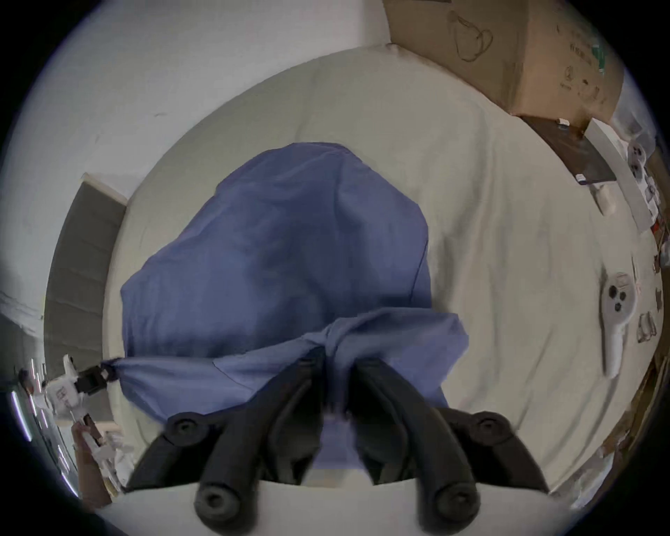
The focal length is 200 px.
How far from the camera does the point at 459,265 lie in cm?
15.3

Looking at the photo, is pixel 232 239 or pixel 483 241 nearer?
pixel 483 241

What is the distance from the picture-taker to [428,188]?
181 millimetres

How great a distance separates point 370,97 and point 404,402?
1.302ft

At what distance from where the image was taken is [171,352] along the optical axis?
191 mm

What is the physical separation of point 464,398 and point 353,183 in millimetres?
225

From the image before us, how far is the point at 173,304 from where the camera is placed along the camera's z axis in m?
0.210

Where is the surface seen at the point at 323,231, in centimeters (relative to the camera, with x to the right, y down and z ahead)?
(-1.1, -3.5, 18.5)

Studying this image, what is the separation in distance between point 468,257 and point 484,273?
0.83 inches

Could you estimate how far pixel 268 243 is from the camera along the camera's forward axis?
7.73 inches

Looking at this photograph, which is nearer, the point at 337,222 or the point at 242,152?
the point at 337,222

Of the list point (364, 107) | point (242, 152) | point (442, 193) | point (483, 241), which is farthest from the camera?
point (242, 152)

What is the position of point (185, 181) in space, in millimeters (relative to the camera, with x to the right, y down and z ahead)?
(-359, -208, 356)

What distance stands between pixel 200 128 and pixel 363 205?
2.459ft

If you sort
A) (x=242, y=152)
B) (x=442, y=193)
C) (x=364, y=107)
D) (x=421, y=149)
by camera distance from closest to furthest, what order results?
(x=442, y=193)
(x=421, y=149)
(x=364, y=107)
(x=242, y=152)

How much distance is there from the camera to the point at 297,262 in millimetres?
184

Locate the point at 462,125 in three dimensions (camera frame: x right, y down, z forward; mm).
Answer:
(179, -201, 192)

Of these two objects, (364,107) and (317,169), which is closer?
(317,169)

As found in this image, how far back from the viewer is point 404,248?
0.523 ft

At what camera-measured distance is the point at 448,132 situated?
194mm

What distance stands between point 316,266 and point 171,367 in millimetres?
227

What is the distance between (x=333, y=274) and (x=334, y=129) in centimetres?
22.3

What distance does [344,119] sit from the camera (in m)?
0.249
